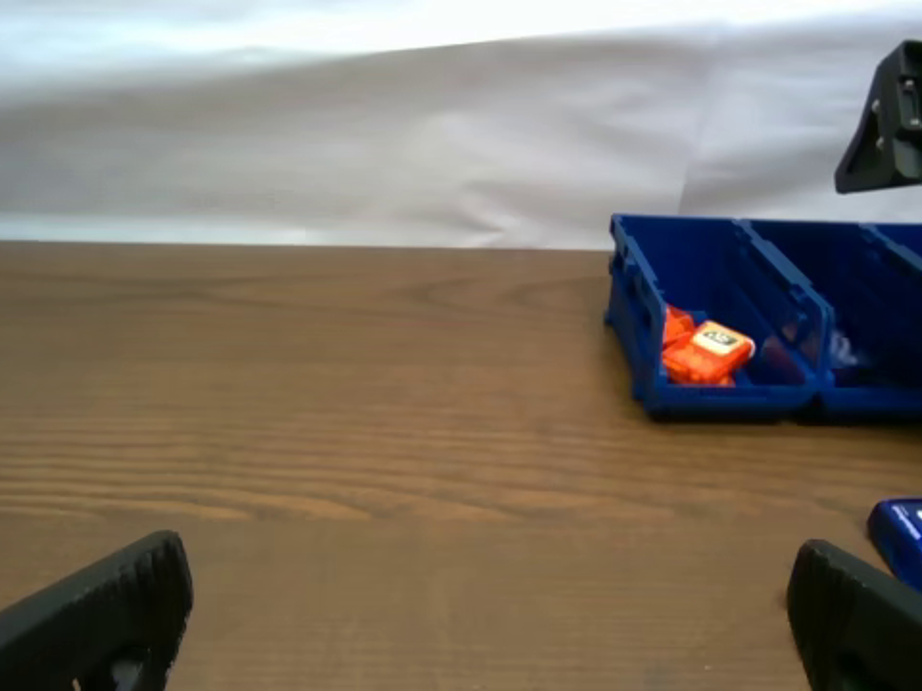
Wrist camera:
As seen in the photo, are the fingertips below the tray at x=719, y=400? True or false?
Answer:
True.
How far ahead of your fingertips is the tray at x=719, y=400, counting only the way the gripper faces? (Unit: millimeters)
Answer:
About 261 millimeters.
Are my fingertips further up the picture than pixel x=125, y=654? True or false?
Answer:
True.
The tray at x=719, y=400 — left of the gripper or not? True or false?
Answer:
False.
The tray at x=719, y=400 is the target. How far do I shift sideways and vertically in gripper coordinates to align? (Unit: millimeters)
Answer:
Right by 130 millimeters; down by 123 millimeters.
